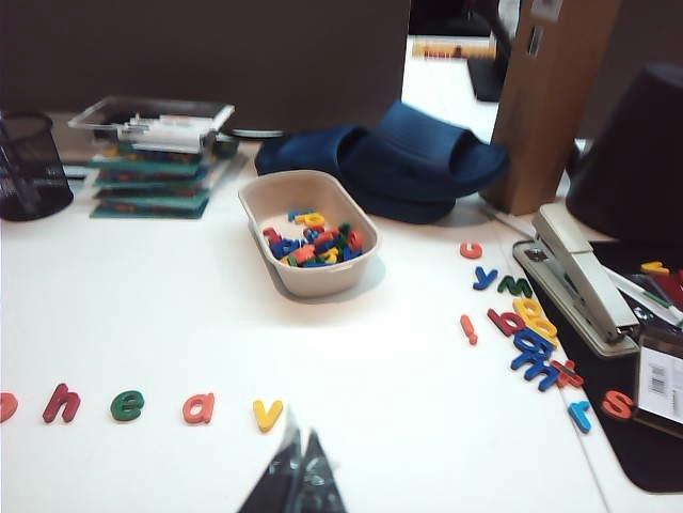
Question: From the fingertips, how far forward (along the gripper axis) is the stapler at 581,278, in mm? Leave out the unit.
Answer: 299

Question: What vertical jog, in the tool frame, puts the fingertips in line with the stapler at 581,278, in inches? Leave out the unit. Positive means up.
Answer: -6.3

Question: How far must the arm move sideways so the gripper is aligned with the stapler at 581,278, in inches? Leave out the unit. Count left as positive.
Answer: -8.2

